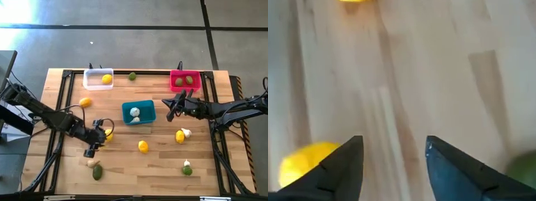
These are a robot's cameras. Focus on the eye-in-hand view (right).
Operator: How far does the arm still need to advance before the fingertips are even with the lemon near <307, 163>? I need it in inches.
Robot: 2.3 in.
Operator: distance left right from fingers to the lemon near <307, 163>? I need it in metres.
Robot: Left: 0.066 m.
